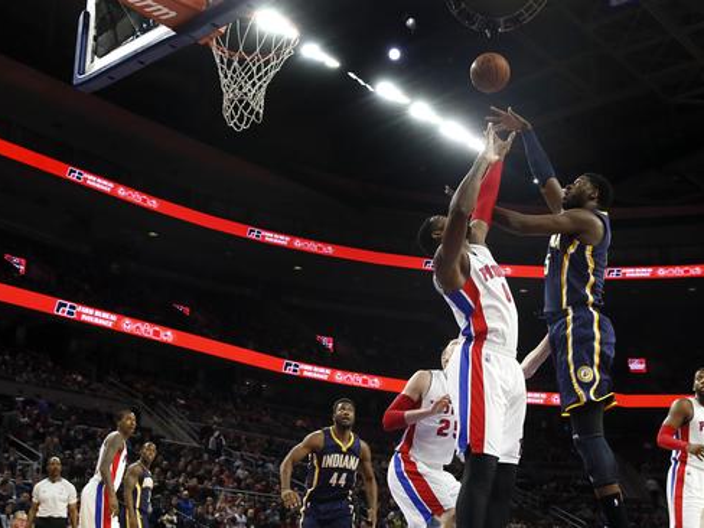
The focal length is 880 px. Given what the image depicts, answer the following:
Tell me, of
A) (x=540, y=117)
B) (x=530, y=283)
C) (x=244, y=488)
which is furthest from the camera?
(x=530, y=283)

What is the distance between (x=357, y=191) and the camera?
1186 inches

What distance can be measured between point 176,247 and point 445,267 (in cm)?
2585

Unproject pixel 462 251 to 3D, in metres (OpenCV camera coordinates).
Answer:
(0.59, -0.07, 4.71)

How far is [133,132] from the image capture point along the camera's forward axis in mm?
25645

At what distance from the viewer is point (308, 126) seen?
27.3 metres

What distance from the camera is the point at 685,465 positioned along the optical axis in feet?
23.0

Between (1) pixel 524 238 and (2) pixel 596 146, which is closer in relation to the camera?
(2) pixel 596 146

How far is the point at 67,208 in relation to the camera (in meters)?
27.5

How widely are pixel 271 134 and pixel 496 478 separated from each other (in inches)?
963

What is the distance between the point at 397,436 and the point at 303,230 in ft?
27.5

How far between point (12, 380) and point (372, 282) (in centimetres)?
1383

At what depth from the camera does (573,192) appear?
204 inches

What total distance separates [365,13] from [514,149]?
25.8 ft

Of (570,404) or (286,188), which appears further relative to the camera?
(286,188)

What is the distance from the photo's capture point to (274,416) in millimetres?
28881

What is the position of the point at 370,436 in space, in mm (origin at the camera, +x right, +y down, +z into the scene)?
(627, 5964, 30410)

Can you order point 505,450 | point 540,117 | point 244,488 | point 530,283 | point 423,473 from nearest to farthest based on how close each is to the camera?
point 505,450, point 423,473, point 244,488, point 540,117, point 530,283

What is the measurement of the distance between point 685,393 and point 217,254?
16.5 metres

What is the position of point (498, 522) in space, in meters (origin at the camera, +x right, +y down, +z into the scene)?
(0.73, 1.29, 4.33)

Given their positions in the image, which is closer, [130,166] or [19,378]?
[19,378]

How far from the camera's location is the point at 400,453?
6970 mm

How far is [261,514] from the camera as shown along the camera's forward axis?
61.0 feet
